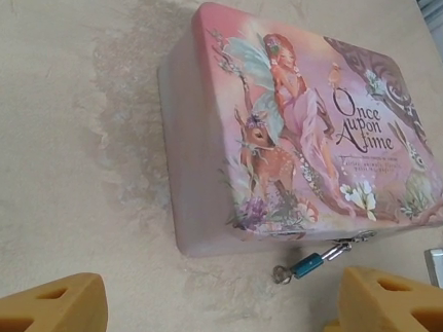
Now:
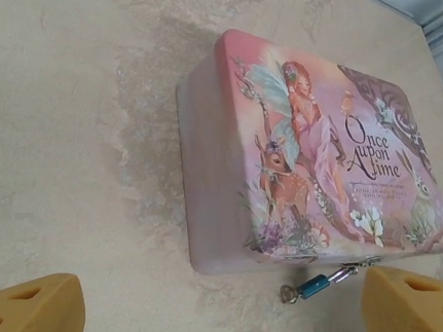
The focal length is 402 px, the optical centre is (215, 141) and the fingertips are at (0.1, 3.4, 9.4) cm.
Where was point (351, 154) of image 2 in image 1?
[339, 127]
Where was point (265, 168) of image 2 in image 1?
[246, 142]
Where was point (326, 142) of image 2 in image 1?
[312, 115]
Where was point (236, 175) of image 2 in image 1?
[216, 151]
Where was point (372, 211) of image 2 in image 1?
[364, 184]
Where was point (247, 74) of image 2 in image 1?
[225, 47]
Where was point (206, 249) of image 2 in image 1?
[191, 230]
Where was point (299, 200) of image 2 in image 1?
[284, 175]
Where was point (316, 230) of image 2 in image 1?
[302, 206]
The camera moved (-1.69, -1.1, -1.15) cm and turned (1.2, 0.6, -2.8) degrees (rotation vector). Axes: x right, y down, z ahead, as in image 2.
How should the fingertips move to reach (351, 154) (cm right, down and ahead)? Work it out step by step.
Same point in image 1: (339, 127)
Lens distortion: small
Corrected for the turn = (339, 127) rotated by (-1.2, -0.6, 2.8) degrees = (335, 141)
Parallax in x = 335 - 351 = -16 px
Pixels from centre = 335 - 215 = 120 px
Depth = (focal length × move right - pixels from centre × move ahead) / parallax = (402 × (-1.69) - 120 × (-1.15)) / (-16) = (-679.38 - (-138)) / (-16) = -541.38 / (-16) = 33.8 cm
Right of the camera = (x - centre x) × depth / focal length = (351 - 215) × 33.8 / 402 = 11.4 cm
Down from the camera = (y - centre y) × depth / focal length = (154 - 141) × 33.8 / 402 = 1.1 cm
From the fingertips = (right, down, depth) - fingertips = (11.4, 1.1, 33.8) - (0.1, 3.4, 9.4) = (11.3, -2.3, 24.4) cm
Between the fingers? no
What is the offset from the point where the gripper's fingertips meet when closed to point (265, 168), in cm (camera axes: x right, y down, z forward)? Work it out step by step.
Same point in image 1: (246, 142)
Lens distortion: small
Corrected for the turn = (246, 142) rotated by (-1.2, -0.6, 2.8) degrees = (241, 152)
Parallax in x = 241 - 265 = -24 px
Pixels from centre = 241 - 215 = 26 px
Depth = (focal length × move right - pixels from centre × move ahead) / parallax = (402 × (-1.69) - 26 × (-1.15)) / (-24) = (-679.38 - (-29.9)) / (-24) = -649.48 / (-24) = 27.1 cm
Right of the camera = (x - centre x) × depth / focal length = (265 - 215) × 27.1 / 402 = 3.4 cm
Down from the camera = (y - centre y) × depth / focal length = (168 - 141) × 27.1 / 402 = 1.8 cm
From the fingertips = (right, down, depth) - fingertips = (3.4, 1.8, 27.1) - (0.1, 3.4, 9.4) = (3.3, -1.6, 17.7) cm
Between the fingers? no
